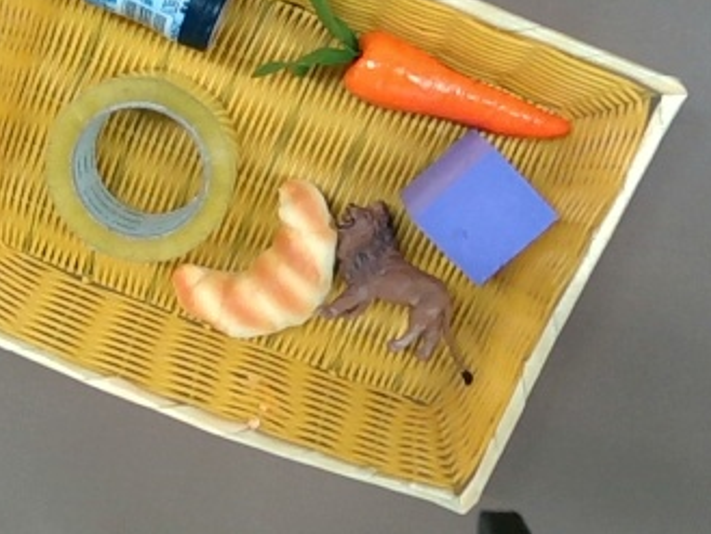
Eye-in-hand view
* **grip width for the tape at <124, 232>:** 0.109 m
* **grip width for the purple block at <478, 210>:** 0.072 m
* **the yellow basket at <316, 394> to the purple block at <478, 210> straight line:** 0.166 m
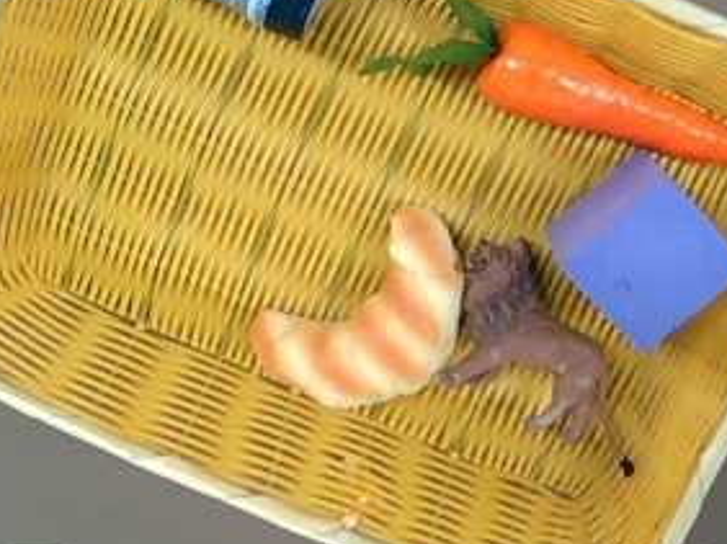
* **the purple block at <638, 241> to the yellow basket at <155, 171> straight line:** 0.241 m
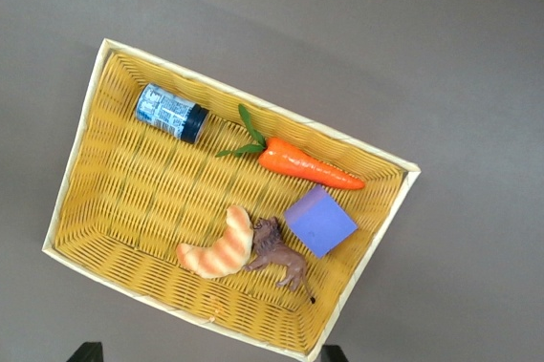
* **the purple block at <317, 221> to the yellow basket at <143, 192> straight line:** 0.239 m
